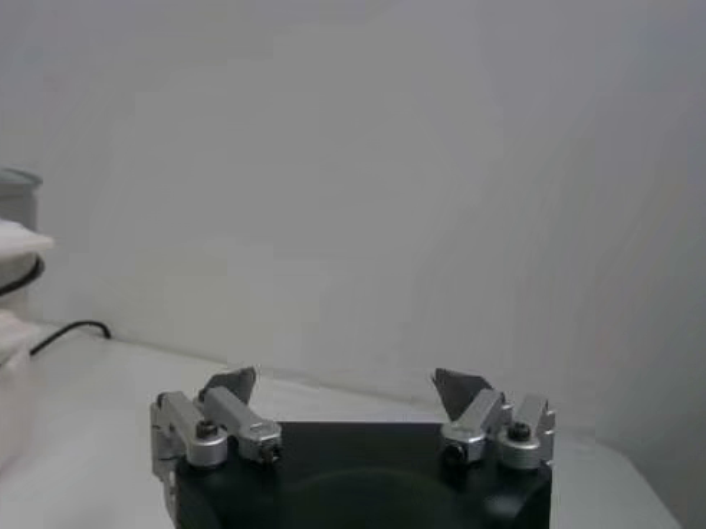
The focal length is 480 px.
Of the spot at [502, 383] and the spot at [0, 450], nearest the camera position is the spot at [0, 450].
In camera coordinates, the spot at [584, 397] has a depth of 54.0 cm.
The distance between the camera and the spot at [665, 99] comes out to 47.4 cm.
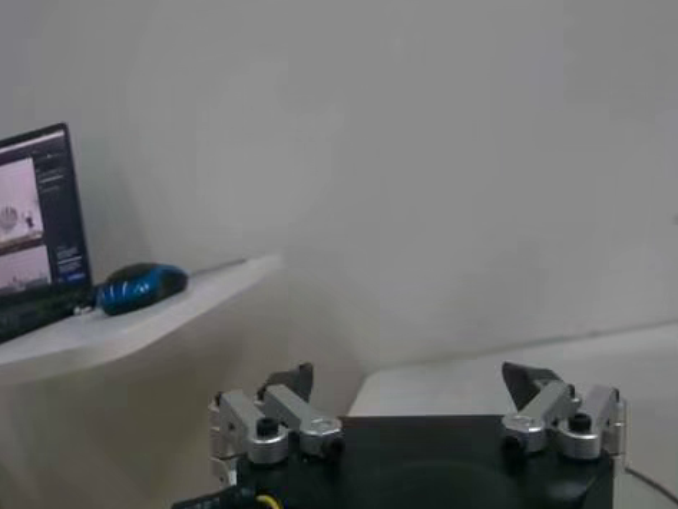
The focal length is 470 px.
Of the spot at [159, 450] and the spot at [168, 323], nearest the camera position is the spot at [168, 323].
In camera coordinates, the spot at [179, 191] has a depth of 79.3 cm.
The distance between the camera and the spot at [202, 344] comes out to 82.7 cm.
